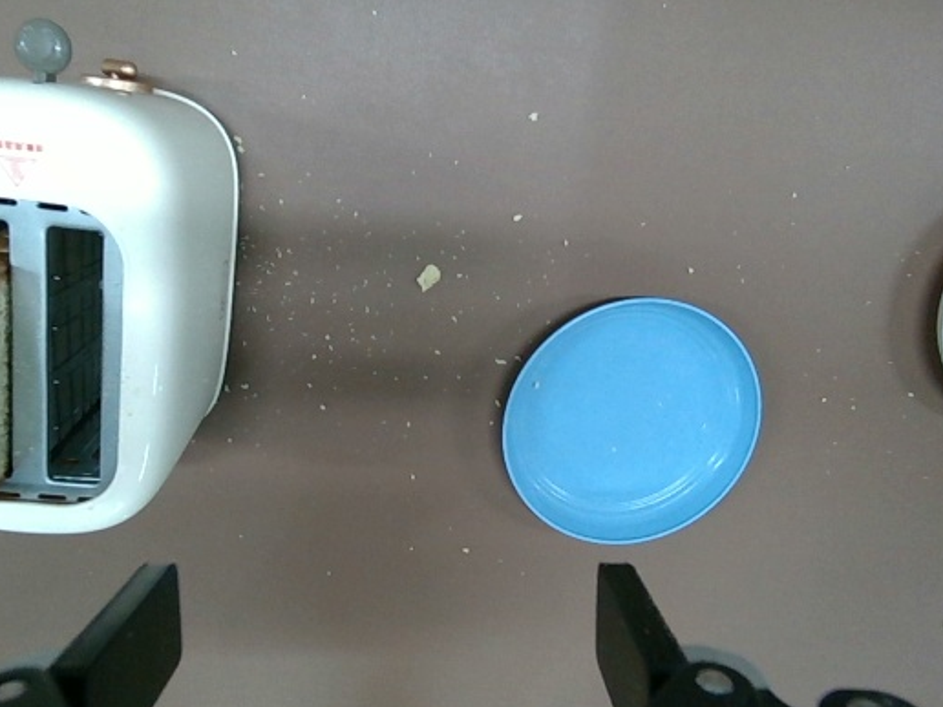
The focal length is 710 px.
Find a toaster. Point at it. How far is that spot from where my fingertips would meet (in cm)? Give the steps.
Where the fingertips would meet: pixel (391, 578), depth ≈ 16.4 cm
Toaster: pixel (106, 174), depth ≈ 31.2 cm
Ahead = object depth − fingertip depth = 31.2 − 16.4 = 14.8 cm
Right of the fingertips ≈ -13.5 cm
Down from the fingertips ≈ -12.3 cm
Straight-line distance = √(ahead² + right² + down²) = √(14.8² + (-13.5)² + (-12.3)²) = 23.5 cm
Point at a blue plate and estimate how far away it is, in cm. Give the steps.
Location: (635, 408)
Edge pixels: (512, 481), (752, 360)
Apparent span = √((752 − 512)² + (481 − 360)²) = 269 px
Actual span ≈ 20.0 cm
Depth = focal length × actual span ÷ apparent span = 710 × 20.0 ÷ 269 = 52.8 cm
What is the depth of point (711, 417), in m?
0.545
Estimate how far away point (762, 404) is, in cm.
55.7
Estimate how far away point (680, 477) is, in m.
0.558
